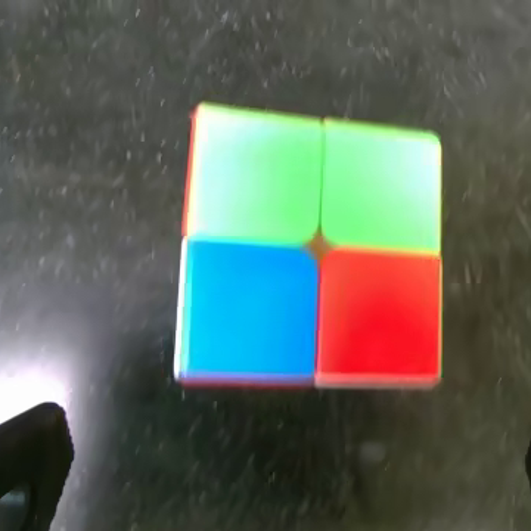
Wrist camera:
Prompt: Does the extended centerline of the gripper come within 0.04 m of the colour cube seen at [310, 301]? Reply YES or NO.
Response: YES.

